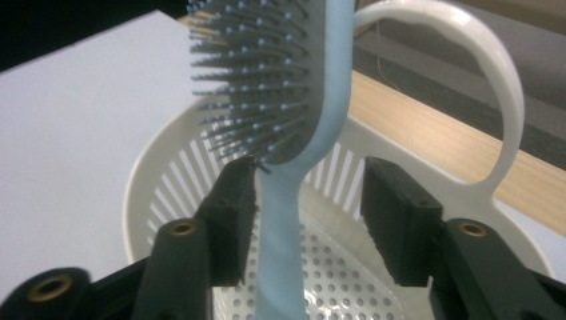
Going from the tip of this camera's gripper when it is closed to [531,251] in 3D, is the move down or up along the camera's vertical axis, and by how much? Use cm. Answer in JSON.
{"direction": "down", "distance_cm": 2.5}

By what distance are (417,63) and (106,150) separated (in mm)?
1634

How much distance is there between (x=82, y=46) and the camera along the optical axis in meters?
0.363

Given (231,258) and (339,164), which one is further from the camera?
(339,164)

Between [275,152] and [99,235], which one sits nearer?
[275,152]

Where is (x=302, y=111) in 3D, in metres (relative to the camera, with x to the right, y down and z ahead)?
(0.006, -0.015, 0.090)

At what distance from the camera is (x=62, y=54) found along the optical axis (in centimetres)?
35.1

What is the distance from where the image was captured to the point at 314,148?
93 mm

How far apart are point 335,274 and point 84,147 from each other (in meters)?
0.242

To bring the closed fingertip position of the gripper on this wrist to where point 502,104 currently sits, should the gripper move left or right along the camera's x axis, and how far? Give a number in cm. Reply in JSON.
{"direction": "right", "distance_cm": 5.9}

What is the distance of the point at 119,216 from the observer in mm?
220

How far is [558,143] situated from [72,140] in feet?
5.299

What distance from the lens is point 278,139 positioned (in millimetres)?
94

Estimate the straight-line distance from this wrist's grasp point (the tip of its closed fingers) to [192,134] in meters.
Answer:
0.071

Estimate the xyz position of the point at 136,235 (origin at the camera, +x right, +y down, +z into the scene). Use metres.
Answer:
(-0.055, 0.029, 0.109)

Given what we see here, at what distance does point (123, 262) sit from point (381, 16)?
8.33 inches

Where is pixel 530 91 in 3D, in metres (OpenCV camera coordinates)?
(1.205, -0.333, 1.398)

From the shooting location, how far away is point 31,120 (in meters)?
0.279

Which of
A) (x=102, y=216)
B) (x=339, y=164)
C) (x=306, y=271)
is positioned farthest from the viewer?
(x=102, y=216)

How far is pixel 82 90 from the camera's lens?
0.310 metres

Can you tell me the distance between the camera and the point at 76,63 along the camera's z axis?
339 millimetres

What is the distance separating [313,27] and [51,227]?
239 millimetres

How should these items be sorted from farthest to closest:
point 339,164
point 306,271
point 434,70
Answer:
point 434,70, point 306,271, point 339,164

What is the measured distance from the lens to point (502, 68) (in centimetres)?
8.3

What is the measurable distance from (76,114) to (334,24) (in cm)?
30.1

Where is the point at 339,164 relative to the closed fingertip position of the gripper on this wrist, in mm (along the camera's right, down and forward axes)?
(24, -4, 56)

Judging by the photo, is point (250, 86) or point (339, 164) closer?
point (250, 86)
